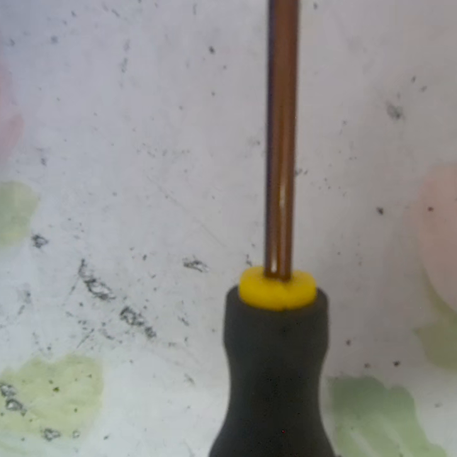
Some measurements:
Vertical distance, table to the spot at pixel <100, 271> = 0 centimetres
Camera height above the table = 12 centimetres
